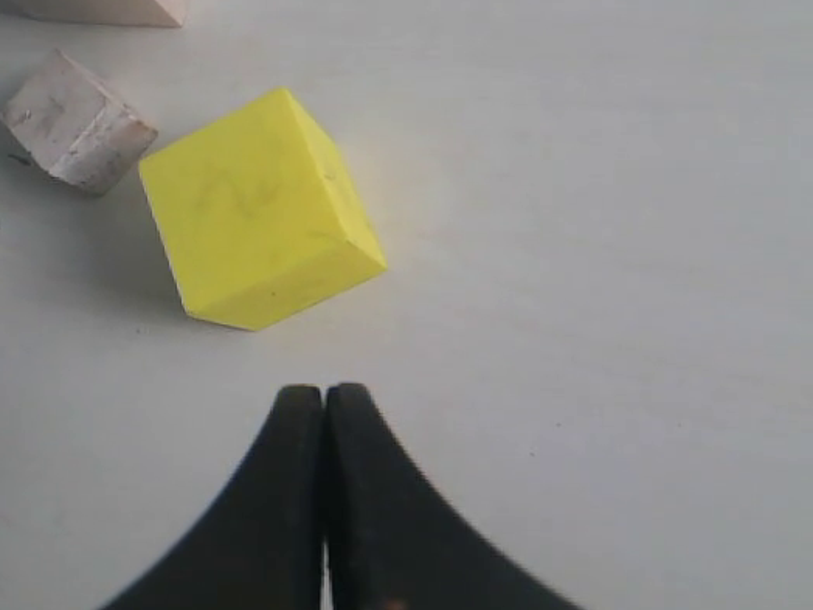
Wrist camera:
> If a tool must reach the yellow cube located at column 256, row 205 from the side facing the small wooden cube located at column 76, row 128, is that left or right, from the camera's view?
left
> Along the image's horizontal, which way should someone push the small wooden cube located at column 76, row 128 to move it toward the yellow cube located at column 256, row 205, right or left?
right
